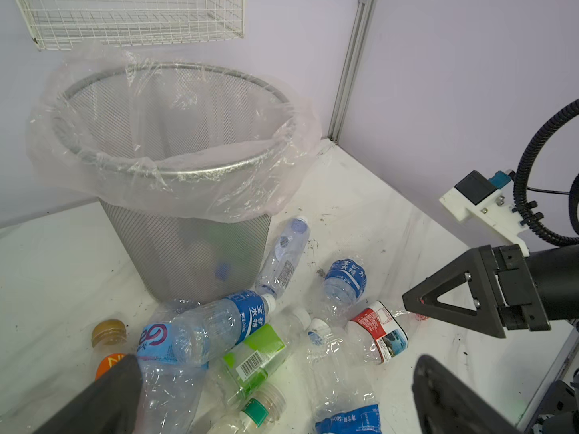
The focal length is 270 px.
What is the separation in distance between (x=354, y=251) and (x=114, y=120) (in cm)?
47.3

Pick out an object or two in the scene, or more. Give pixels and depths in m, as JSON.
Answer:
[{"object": "blue-label bottle", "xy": [219, 326], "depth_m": 0.344}]

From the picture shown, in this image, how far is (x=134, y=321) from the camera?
1.346 feet

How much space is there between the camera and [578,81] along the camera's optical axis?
474 mm

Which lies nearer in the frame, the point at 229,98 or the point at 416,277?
the point at 229,98

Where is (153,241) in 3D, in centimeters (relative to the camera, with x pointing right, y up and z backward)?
(-16.0, -2.7, -31.2)

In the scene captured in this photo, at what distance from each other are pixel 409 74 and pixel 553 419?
2.210 feet

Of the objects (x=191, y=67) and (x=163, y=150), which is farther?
(x=163, y=150)

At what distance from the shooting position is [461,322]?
23.7cm

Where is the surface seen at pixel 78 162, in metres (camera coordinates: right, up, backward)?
(-0.183, 0.044, -0.227)

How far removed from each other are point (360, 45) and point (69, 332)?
0.888 m

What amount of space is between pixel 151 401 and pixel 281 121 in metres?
0.350

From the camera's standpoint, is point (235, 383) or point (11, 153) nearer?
point (235, 383)

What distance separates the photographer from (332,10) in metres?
0.677

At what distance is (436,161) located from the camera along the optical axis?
2.313ft

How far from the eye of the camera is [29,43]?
39.8 cm

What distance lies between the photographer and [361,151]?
35.07 inches

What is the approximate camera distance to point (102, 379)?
0.077 m
